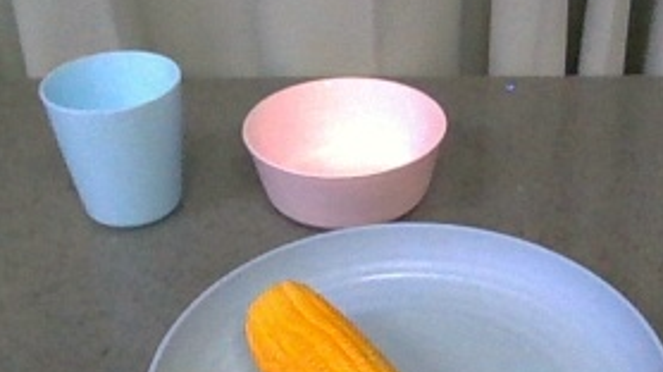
**For a two-finger grasp, how wide is the cup at 118,149 in inches? Leave out the unit.**
2.6

**Depth-wise, the bowl or the cup at 118,149: which comes first?**
cup

**Longest visible extent of the cup at 118,149 in inches? Leave out the unit.**
4.1

